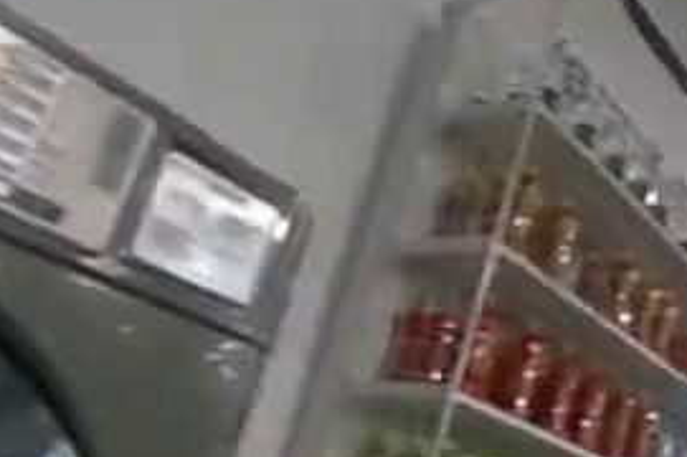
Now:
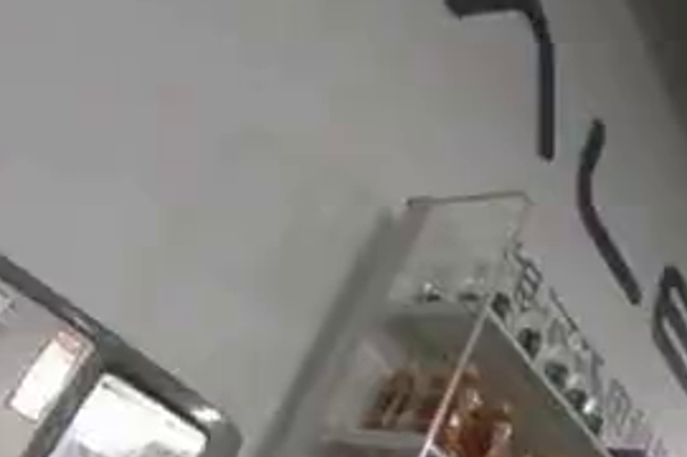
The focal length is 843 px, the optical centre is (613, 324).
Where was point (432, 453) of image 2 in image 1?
[501, 253]
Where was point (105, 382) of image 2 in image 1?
[172, 158]
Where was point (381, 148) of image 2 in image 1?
out of view
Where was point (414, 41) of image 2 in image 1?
out of view
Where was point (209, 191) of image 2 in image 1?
[242, 12]
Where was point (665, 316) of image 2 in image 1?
out of view
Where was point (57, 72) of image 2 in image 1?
out of view
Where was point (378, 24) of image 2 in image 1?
out of view
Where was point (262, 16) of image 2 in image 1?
out of view
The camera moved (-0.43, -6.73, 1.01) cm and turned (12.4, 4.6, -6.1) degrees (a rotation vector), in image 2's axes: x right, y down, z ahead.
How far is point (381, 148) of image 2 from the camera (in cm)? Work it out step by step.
Match in image 1: out of view, so can't triangulate
Depth: about 207.8 cm
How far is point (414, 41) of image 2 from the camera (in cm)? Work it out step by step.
Match in image 1: out of view, so can't triangulate
Depth: about 218.3 cm
